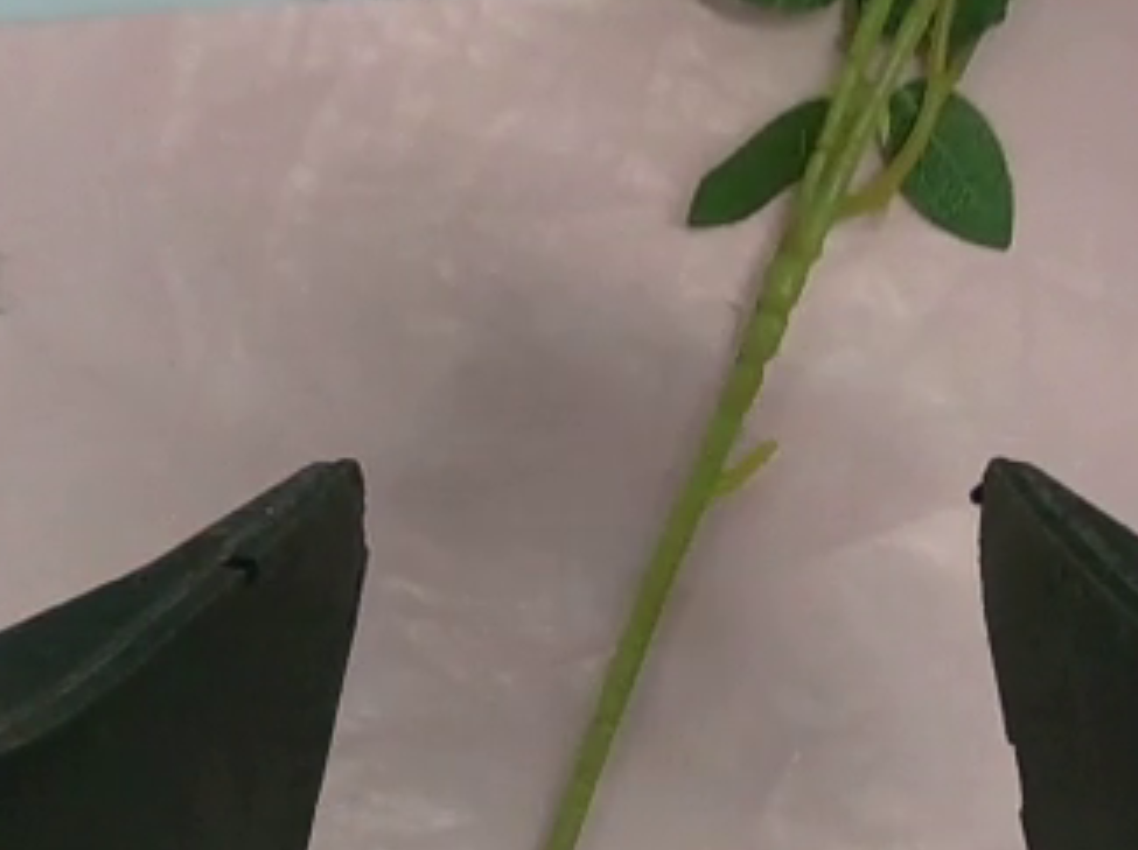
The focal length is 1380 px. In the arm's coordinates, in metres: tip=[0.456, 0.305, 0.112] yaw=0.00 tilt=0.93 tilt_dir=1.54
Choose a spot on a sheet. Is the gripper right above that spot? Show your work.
Sheet: pixel (68, 281)
Where the gripper would land: (649, 459)
Error right in the image ≈ -0.098 m
Error up in the image ≈ 0.029 m
Image right, in the arm's axes = (cos(yaw), sin(yaw)) = (cos(0.00), sin(0.00)) = (1.000, 0.000)
Image up, in the arm's axes = (-sin(yaw), cos(yaw)) = (0.000, 1.000)
Move = error right × image right + error up × image up = -0.098 × (1.000, 0.000) + 0.029 × (0.000, 1.000) = (-0.098, 0.029) m
New position = tip + move = (0.456, 0.305) + (-0.098, 0.029) = (0.358, 0.334) m
Distance to move = √((-0.098)² + 0.029²) = 0.102 m
Lined up (within 0.02 m)? 0.102 ≥ 0.02, so no
